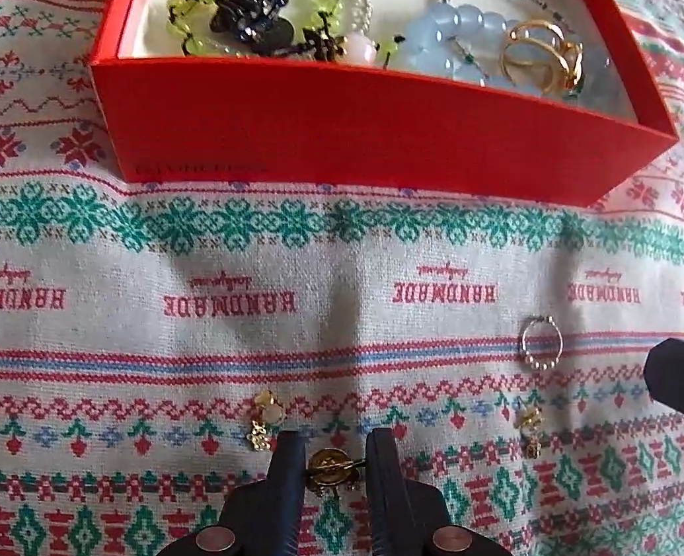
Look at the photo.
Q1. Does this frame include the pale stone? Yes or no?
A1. yes

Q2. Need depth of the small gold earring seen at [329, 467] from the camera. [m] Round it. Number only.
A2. 0.12

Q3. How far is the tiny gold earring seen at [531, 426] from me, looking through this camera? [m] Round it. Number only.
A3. 0.15

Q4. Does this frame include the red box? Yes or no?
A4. yes

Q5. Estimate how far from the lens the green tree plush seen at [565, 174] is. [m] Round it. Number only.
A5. no green tree plush in this image

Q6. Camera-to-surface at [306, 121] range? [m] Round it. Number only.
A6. 0.12

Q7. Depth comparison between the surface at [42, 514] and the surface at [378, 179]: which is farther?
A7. surface at [378, 179]

